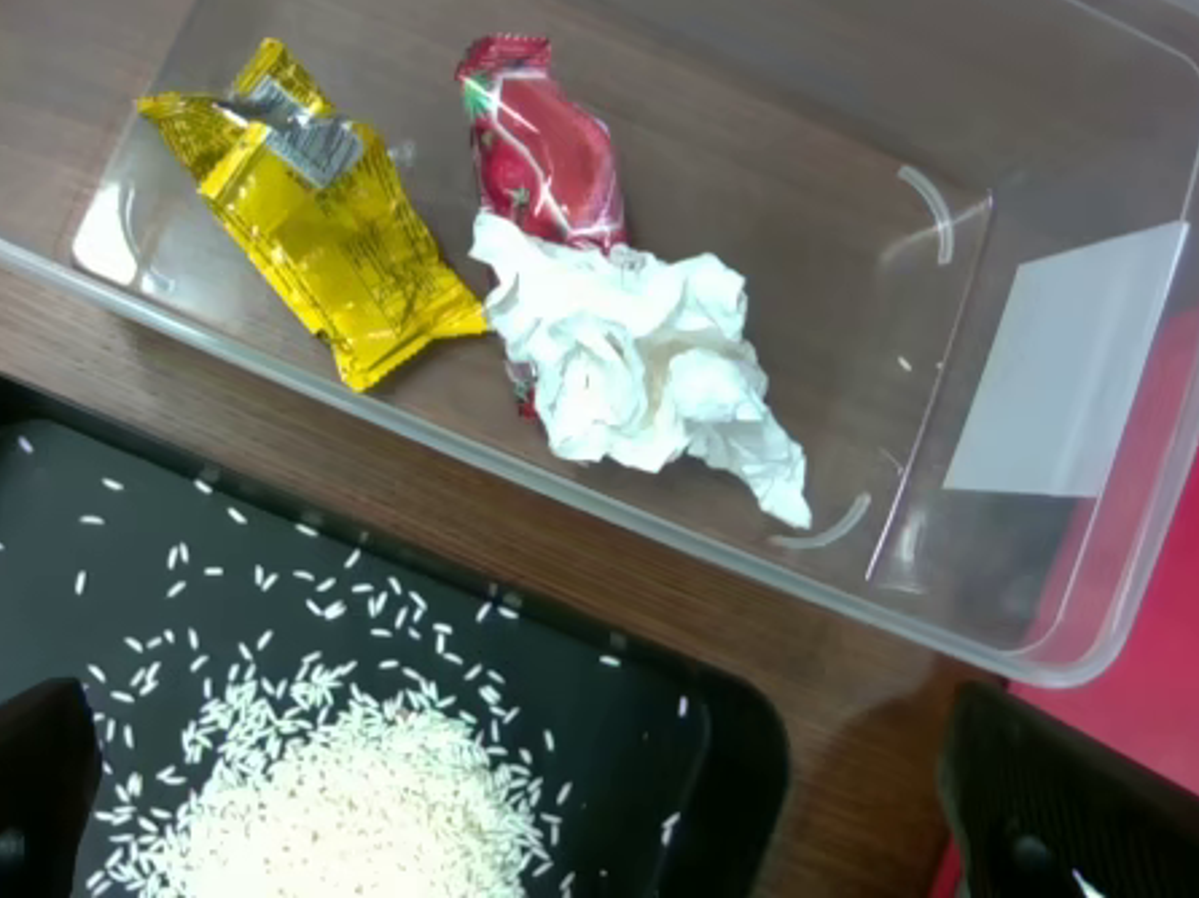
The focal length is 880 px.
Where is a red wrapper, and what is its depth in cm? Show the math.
Location: (539, 141)
Endpoints: (476, 157), (605, 132)
Size in pixels = √((605 − 476)² + (157 − 132)²) = 131 px
Actual size ≈ 4.0 cm
Distance = focal length × actual size ÷ size in pixels = 880 × 4.0 ÷ 131 = 26.9 cm
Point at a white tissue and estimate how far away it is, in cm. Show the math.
Location: (622, 321)
Endpoints: (616, 462), (675, 263)
Size in pixels = √((675 − 616)² + (462 − 263)²) = 208 px
Actual size ≈ 6.2 cm
Distance = focal length × actual size ÷ size in pixels = 880 × 6.2 ÷ 208 = 26.2 cm
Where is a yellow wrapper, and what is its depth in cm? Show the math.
Location: (299, 186)
Endpoints: (233, 87), (420, 347)
Size in pixels = √((420 − 233)² + (347 − 87)²) = 320 px
Actual size ≈ 9.3 cm
Distance = focal length × actual size ÷ size in pixels = 880 × 9.3 ÷ 320 = 25.6 cm
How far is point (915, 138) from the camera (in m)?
0.312
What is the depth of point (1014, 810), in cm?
8.2
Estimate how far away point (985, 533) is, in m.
0.255
